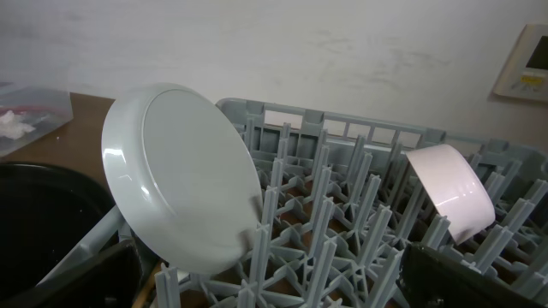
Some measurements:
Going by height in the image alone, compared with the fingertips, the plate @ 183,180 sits higher.
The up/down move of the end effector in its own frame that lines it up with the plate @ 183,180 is 0.038m down.
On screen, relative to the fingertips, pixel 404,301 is lower.
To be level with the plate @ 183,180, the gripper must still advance 0.117m.
